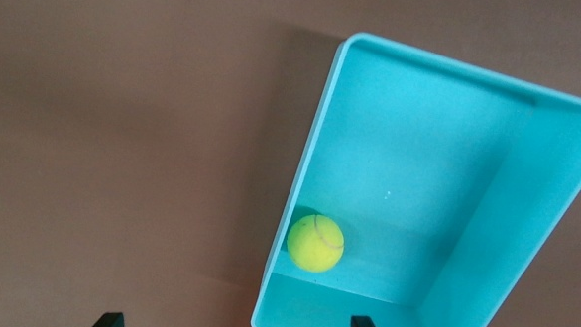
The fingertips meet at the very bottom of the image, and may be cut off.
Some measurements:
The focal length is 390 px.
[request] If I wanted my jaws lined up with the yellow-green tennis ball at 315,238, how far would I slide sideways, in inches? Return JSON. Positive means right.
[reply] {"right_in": 2.6}
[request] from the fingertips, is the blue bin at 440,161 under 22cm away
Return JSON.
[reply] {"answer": false}
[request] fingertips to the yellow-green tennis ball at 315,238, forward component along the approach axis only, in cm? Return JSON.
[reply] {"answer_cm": 24.4}
